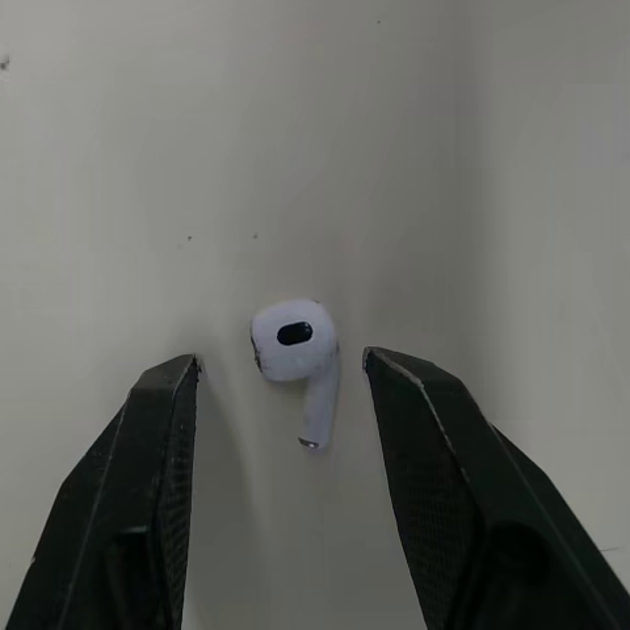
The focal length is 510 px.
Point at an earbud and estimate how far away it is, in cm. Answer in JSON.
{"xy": [294, 335], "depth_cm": 9.5}
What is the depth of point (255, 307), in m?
0.100
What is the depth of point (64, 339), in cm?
10.1
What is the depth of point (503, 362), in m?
0.104
